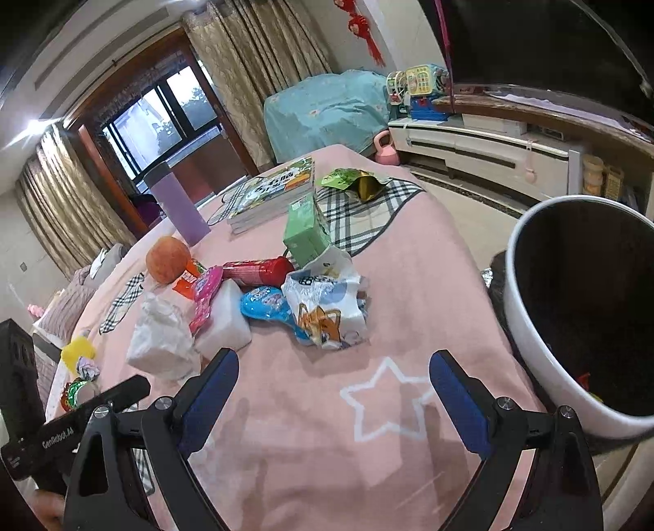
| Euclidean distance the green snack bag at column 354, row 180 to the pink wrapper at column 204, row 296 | 21 cm |
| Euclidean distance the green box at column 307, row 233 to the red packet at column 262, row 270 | 6 cm |
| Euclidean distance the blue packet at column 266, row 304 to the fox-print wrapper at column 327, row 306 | 8 cm |
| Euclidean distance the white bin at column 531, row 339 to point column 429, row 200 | 21 cm |
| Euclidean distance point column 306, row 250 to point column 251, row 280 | 7 cm |
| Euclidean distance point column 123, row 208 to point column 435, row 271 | 285 cm |
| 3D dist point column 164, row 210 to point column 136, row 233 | 234 cm |
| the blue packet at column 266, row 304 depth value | 22 cm |
